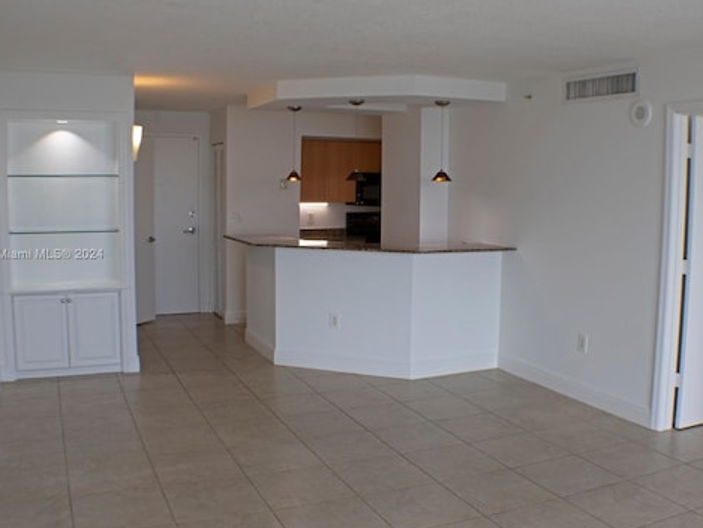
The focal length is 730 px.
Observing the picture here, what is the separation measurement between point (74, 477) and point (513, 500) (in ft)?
7.45

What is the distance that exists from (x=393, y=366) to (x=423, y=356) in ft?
0.85

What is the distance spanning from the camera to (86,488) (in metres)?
3.79

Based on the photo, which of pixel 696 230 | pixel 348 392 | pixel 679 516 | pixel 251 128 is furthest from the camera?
pixel 251 128

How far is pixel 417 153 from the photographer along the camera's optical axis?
22.9 feet

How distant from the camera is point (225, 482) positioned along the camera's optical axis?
3858 millimetres

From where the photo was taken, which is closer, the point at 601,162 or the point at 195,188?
the point at 601,162

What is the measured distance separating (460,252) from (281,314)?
1.63m

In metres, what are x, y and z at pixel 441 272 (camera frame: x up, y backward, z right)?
(-0.07, -6.00, 0.74)

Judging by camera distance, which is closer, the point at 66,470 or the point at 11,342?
the point at 66,470

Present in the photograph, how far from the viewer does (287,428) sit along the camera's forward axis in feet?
15.4

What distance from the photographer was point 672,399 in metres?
4.66

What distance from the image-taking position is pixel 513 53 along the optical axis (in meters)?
4.58

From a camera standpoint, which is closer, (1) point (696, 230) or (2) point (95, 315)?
(1) point (696, 230)

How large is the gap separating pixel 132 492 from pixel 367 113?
15.5ft

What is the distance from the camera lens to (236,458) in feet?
13.8

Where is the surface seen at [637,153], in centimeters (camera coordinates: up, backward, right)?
(73, -474, 189)

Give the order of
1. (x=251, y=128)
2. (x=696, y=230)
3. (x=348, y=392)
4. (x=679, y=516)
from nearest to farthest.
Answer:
(x=679, y=516) < (x=696, y=230) < (x=348, y=392) < (x=251, y=128)

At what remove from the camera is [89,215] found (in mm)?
6281

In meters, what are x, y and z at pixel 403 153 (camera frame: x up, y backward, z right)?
(1.09, -7.24, 0.52)

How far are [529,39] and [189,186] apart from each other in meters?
5.54

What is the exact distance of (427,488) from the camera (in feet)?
12.4

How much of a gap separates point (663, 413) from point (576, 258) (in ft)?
4.09
